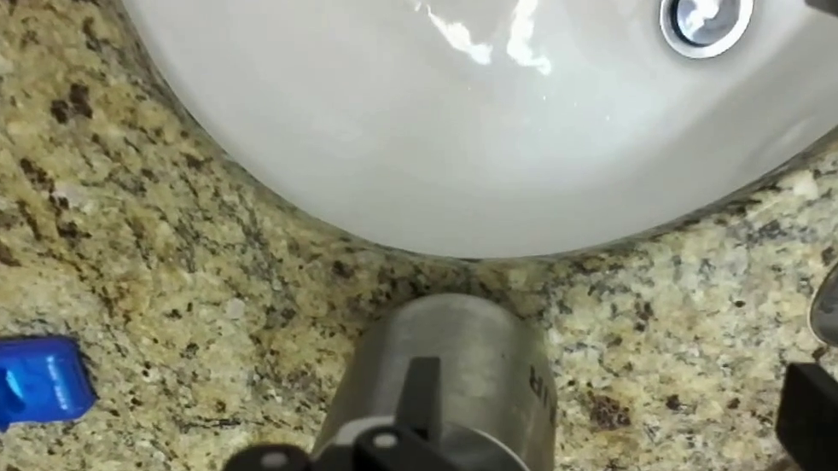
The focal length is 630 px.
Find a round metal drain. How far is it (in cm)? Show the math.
Location: (709, 37)
Edges: (661, 29), (745, 29)
Apparent span = 745 - 661 = 84 px
Real span ≈ 3.2 cm
Distance from the camera = focal length * real span / apparent span = 630 * 3.2 / 84 = 24.0 cm
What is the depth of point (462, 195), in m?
0.272
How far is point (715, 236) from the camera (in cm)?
26.7
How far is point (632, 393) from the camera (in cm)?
30.0
